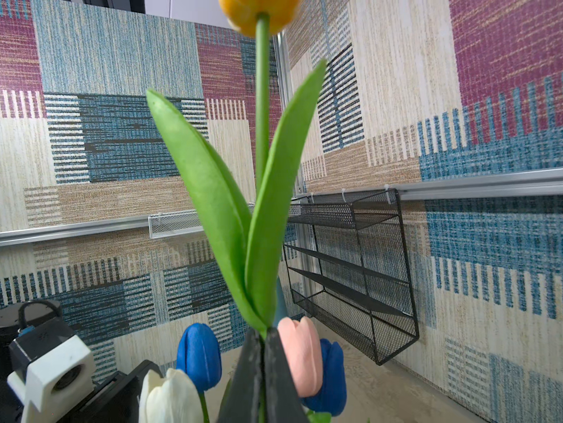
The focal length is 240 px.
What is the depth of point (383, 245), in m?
0.58
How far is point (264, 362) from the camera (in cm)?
7.6
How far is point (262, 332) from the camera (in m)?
0.09
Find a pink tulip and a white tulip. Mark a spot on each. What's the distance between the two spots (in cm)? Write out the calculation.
Pink tulip: at (299, 335), depth ~ 15.4 cm
White tulip: at (170, 398), depth ~ 14.1 cm
Difference in the image plane ~ 8.3 cm
Depth difference = 15.4 - 14.1 = 1.3 cm
Straight-line distance = sqrt(difference in the image plane**2 + depth difference**2) = sqrt(8.3**2 + 1.3**2) = 8.4 cm
